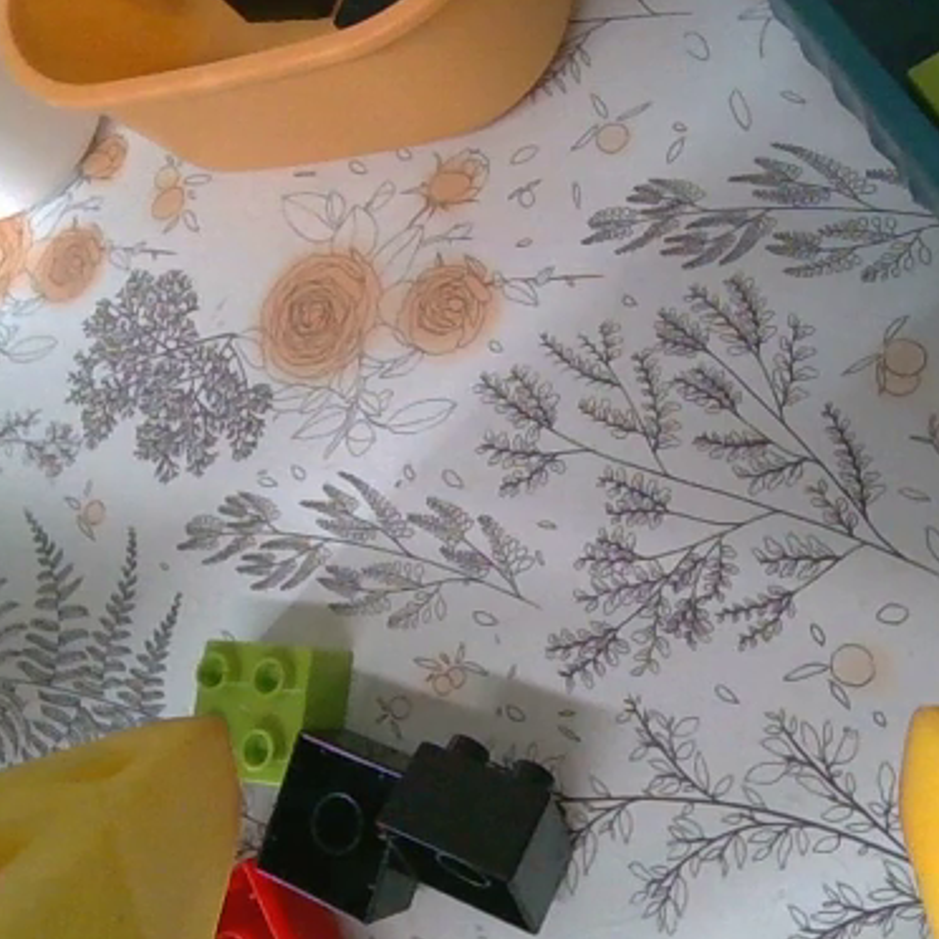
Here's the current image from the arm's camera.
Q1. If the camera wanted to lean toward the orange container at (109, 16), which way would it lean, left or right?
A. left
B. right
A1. A

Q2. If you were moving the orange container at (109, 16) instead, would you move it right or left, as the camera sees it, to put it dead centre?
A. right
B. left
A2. A

